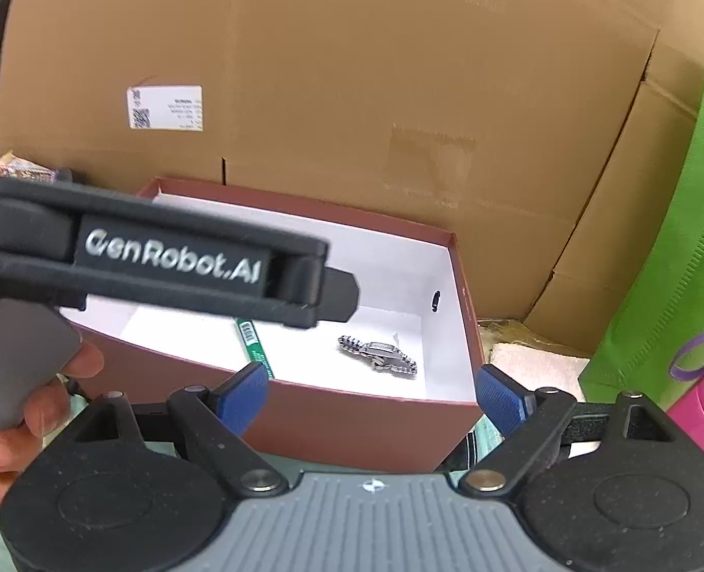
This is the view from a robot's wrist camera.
Not the pixel distance, the real one: how far is the point at <407, 162> from the box at <358, 421>? (Unit: mm) 202
How far back from the lens is the point at <256, 344>? (Unit: mm) 318
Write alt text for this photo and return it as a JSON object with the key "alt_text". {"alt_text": "A gripper held in front of an open box with a white interior, with large brown cardboard behind it."}
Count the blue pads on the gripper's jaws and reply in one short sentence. There are two blue pads on the jaws.
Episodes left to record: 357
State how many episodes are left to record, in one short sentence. There are 357 episodes left to record.
Is it the point at <557, 110> or the box at <358, 421> that's closer to the camera? box at <358, 421>
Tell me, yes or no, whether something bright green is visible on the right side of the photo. Yes, there is.
What's the depth to the watch at <380, 354>? (Unit: mm) 326
